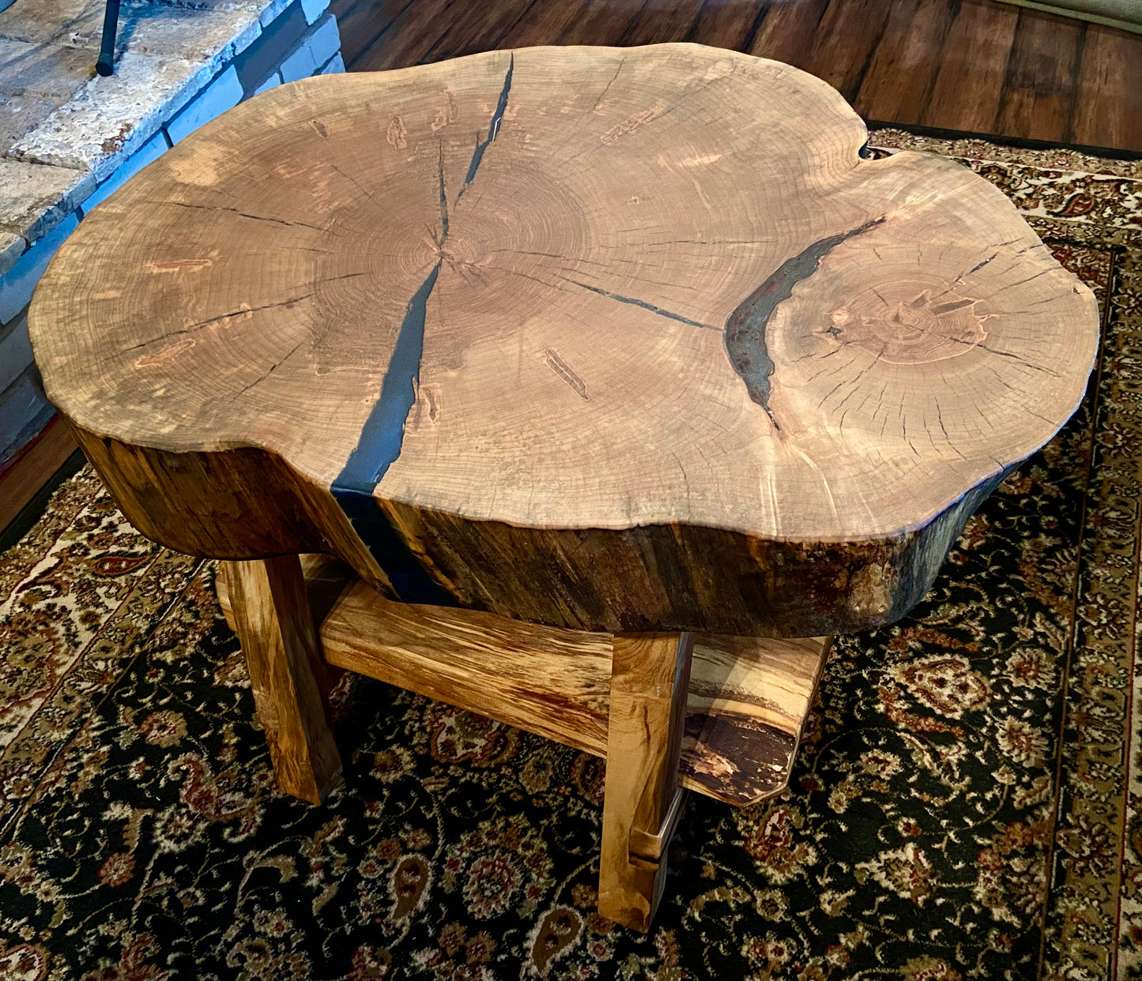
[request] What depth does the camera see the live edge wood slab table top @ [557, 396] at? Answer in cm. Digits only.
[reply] 145.3
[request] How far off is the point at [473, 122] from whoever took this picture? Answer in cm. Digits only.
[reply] 178.9
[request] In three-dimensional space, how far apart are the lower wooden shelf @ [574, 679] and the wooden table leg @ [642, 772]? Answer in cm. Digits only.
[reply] 14.2
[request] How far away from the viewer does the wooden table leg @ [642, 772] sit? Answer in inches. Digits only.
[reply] 63.1
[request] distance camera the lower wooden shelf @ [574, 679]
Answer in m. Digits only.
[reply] 1.696
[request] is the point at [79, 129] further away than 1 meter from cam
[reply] yes
